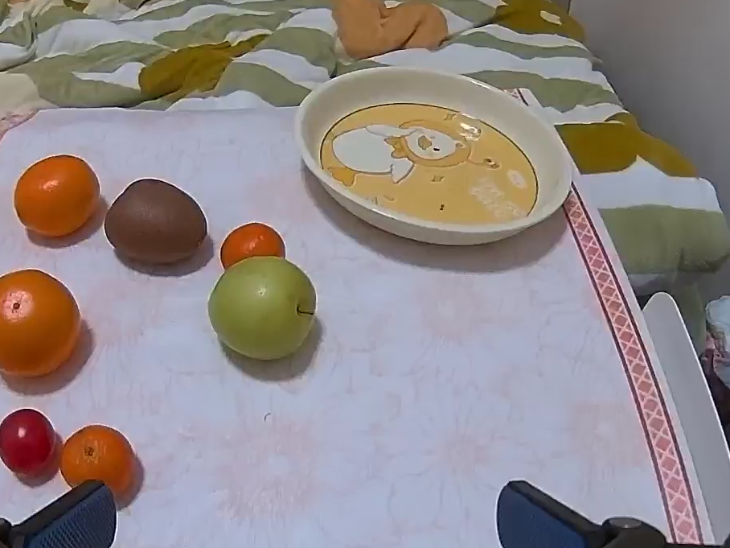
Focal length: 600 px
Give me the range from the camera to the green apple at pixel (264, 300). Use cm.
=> Approximately 29.5 cm.
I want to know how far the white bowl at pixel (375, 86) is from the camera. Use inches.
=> Approximately 17.8 in.
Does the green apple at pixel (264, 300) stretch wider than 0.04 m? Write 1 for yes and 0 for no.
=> 1
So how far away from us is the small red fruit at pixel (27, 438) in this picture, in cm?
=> Approximately 26.7 cm.
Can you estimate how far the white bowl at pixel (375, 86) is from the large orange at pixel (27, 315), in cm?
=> Approximately 32.4 cm.
